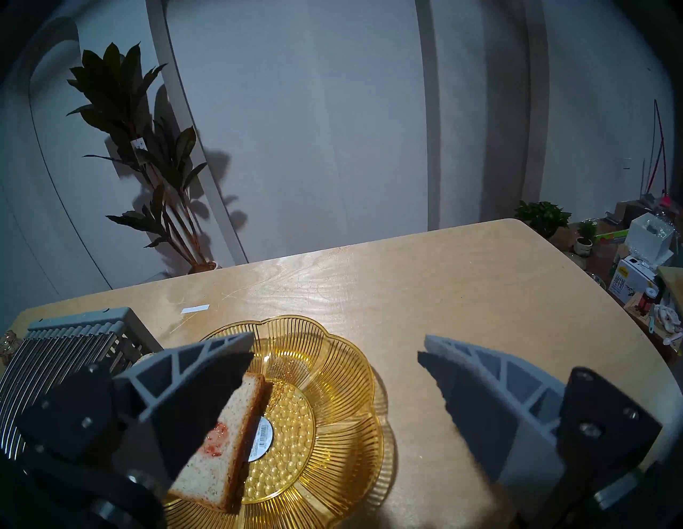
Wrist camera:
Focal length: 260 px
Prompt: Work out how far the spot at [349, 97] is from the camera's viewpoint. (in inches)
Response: It's roughly 49.0 inches from the lens.

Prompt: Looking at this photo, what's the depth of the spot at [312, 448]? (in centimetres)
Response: Somewhere near 18.7 centimetres.

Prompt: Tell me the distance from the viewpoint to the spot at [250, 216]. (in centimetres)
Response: Roughly 176.5 centimetres from the viewpoint.

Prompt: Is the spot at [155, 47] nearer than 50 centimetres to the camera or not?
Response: No.

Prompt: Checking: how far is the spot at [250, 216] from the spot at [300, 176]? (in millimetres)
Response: roughly 449 millimetres

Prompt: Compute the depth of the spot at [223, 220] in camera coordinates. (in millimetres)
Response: The spot at [223, 220] sits about 1638 millimetres away.

